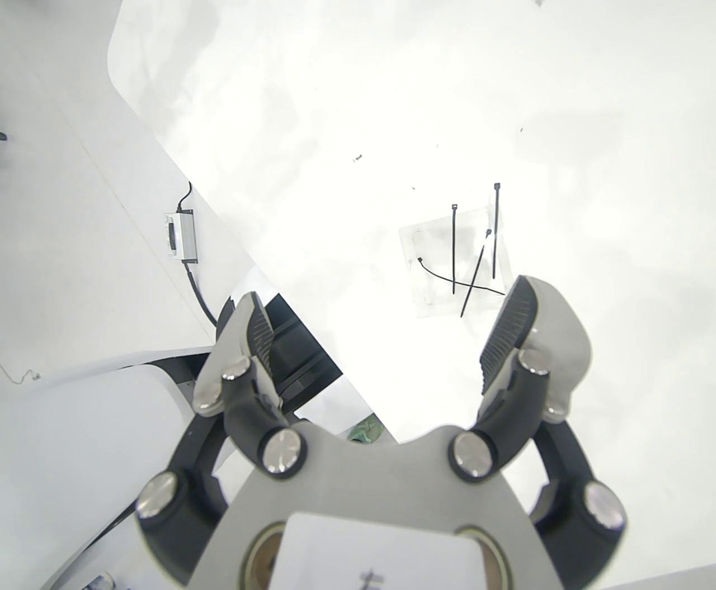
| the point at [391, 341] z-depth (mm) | 309 |
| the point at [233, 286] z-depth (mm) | 1329 |
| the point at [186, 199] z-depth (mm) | 1356 |
